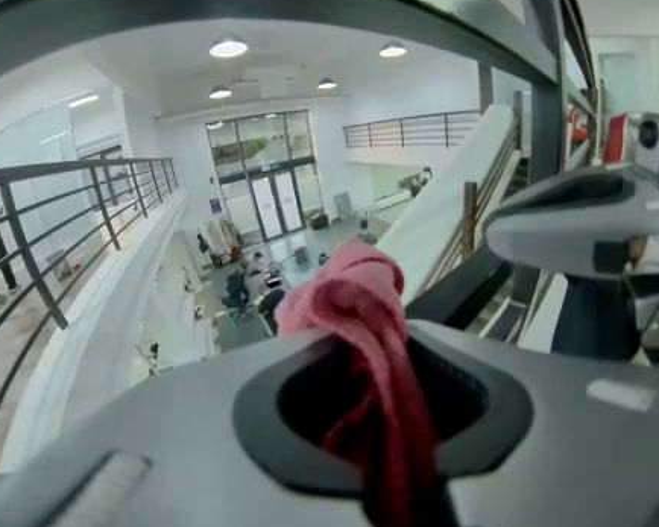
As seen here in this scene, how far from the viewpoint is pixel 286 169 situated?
286.85 inches

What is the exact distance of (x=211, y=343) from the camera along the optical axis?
13.170ft

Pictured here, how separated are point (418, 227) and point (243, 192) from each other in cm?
617.5

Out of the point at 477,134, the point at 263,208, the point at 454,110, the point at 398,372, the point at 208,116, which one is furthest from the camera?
the point at 263,208

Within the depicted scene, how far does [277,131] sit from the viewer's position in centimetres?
661.1

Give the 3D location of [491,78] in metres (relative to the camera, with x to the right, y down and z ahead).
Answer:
(3.470, -3.923, 3.110)

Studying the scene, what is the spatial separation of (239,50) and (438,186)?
3.173m

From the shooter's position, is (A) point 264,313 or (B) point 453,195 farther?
(A) point 264,313

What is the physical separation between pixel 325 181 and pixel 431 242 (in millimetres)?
6140

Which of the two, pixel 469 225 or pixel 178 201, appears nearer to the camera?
pixel 469 225

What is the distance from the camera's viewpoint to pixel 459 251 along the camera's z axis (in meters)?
2.915

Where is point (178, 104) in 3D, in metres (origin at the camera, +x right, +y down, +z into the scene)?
(-4.253, -3.917, 4.726)

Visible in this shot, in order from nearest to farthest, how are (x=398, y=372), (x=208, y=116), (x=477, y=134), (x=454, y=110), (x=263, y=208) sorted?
(x=398, y=372), (x=477, y=134), (x=454, y=110), (x=208, y=116), (x=263, y=208)

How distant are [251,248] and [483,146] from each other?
7.147m

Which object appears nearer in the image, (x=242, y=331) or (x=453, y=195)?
(x=453, y=195)

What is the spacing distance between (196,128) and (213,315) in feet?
16.021

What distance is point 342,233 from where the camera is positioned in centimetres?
781.9

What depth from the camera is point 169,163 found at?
5.198 m

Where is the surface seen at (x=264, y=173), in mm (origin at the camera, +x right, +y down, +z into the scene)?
(-2170, -2819, 7021)

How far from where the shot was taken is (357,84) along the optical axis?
225.83 inches

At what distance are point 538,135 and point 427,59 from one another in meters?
5.964

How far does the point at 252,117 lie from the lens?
19.897 feet

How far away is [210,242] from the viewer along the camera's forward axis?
21.566ft
